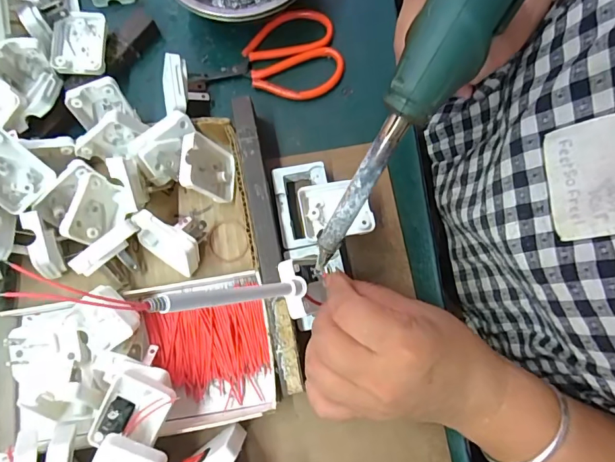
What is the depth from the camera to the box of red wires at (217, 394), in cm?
29.1
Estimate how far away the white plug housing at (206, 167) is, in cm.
30.5
